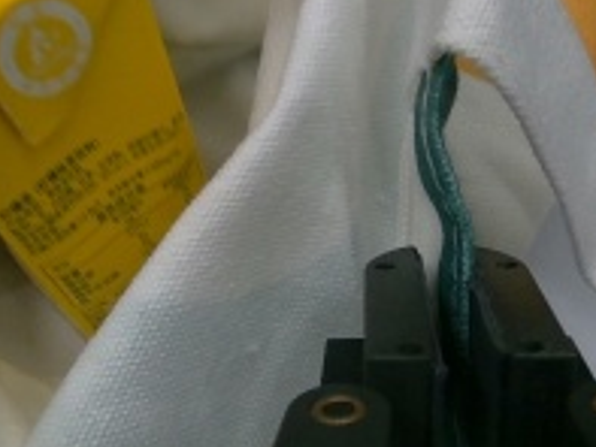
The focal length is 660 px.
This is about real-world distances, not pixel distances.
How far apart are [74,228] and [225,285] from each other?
0.187 ft

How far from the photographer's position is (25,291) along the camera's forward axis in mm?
190

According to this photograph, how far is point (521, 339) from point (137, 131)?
81mm

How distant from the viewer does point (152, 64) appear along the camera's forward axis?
117mm

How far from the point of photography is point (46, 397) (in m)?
0.15

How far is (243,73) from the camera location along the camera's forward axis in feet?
0.71

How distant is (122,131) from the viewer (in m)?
0.12

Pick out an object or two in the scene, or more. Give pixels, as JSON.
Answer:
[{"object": "cloth bag", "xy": [443, 197]}]

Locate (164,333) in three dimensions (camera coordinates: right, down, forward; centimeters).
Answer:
(-1.5, 1.3, 7.7)

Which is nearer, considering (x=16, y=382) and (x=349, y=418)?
(x=349, y=418)

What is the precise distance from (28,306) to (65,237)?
71 millimetres

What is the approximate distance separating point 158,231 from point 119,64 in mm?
41

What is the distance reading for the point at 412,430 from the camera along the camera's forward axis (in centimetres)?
7.0

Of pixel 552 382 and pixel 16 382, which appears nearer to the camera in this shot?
pixel 552 382

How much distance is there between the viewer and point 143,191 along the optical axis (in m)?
0.13

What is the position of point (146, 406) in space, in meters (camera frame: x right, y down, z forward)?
(-0.017, 0.021, 0.077)

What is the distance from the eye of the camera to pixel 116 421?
0.07m
